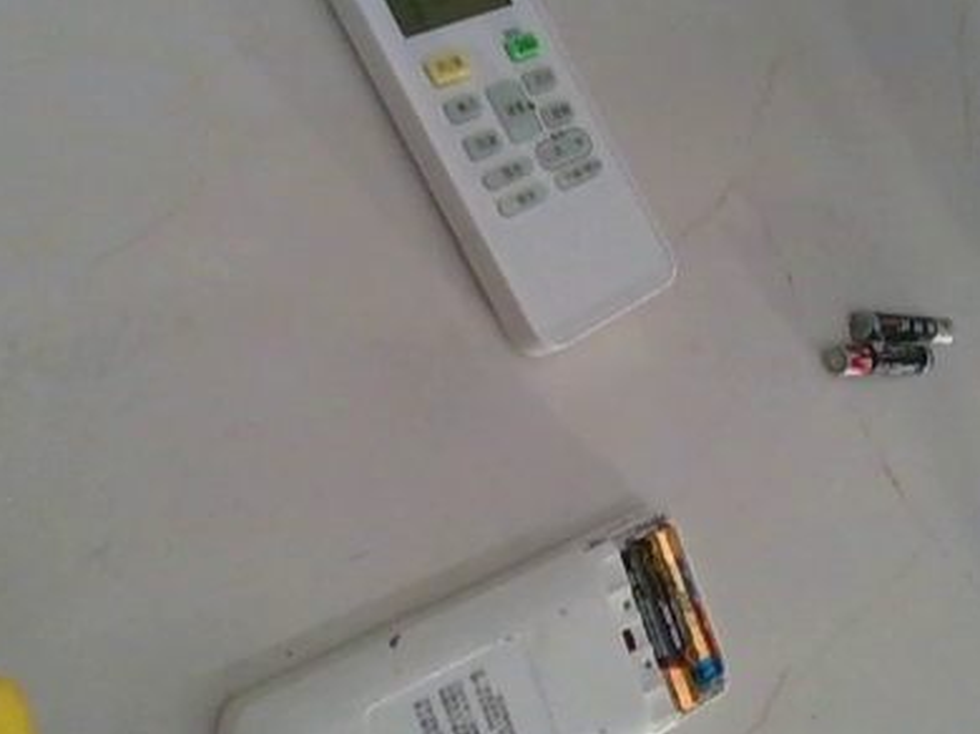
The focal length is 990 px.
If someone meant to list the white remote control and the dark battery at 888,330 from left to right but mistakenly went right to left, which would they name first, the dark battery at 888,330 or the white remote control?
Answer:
the dark battery
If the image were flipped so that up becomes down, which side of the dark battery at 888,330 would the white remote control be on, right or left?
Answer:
left
